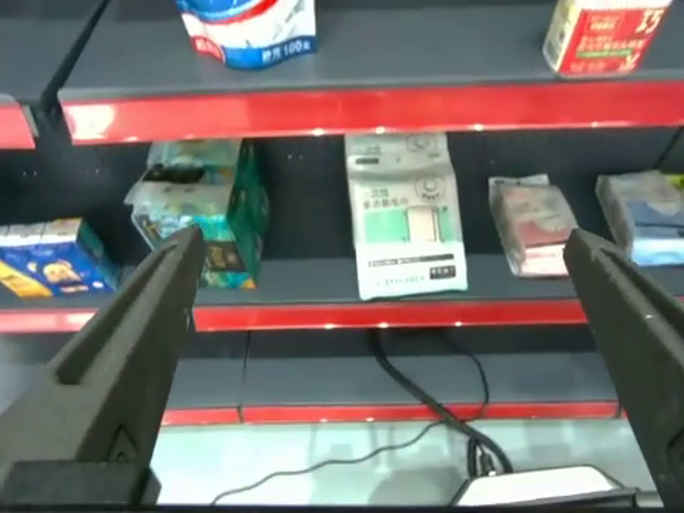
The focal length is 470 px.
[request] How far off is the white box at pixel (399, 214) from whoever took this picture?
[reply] The z-distance from the camera to the white box at pixel (399, 214) is 73.1 cm.
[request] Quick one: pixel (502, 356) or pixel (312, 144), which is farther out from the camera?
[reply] Of the pair pixel (312, 144) and pixel (502, 356), the one farther out is pixel (502, 356).
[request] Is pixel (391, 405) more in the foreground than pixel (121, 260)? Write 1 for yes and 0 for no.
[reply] 0
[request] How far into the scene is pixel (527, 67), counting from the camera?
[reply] Pixel (527, 67) has a depth from the camera of 42.8 cm.
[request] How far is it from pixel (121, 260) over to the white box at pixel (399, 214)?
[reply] Pixel (121, 260) and the white box at pixel (399, 214) sit about 47.4 cm from each other.
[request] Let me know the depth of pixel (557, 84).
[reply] The z-distance from the camera to pixel (557, 84) is 41.9 cm.
